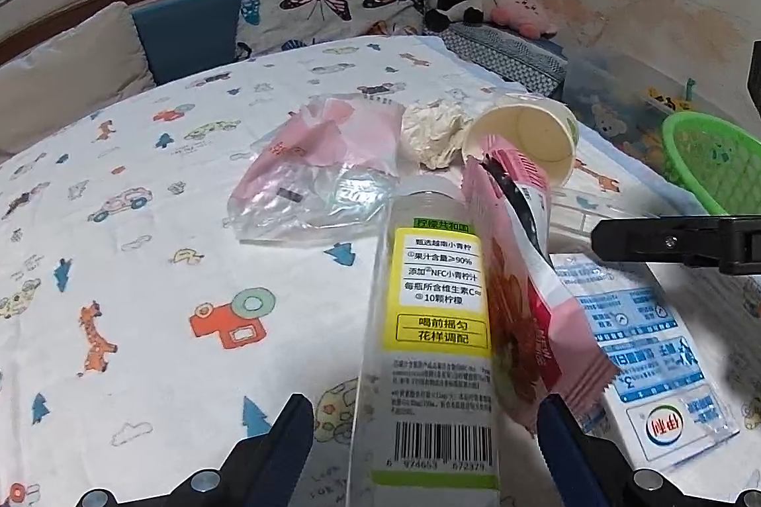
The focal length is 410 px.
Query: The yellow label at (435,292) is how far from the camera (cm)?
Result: 13.8 centimeters
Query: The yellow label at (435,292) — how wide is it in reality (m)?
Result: 0.033 meters
